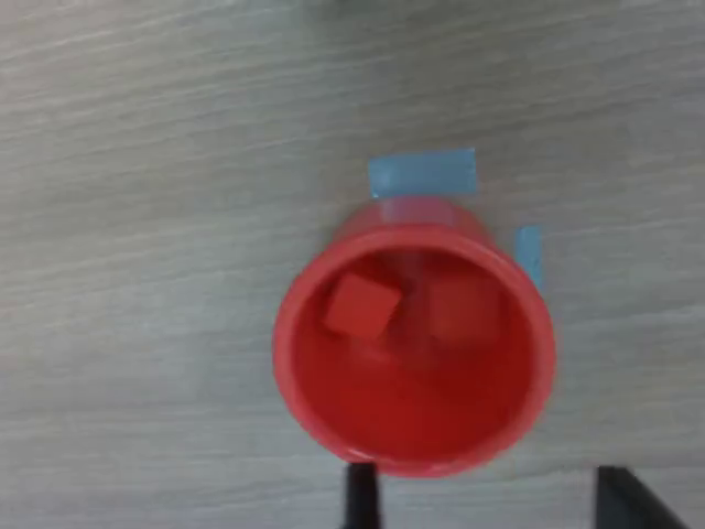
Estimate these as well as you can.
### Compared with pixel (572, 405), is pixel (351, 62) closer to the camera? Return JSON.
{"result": true}

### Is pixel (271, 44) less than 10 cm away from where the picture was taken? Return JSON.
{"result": false}

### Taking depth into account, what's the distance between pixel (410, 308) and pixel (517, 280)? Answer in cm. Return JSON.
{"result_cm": 8.7}

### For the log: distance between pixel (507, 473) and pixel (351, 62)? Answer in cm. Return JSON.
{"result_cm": 20.5}

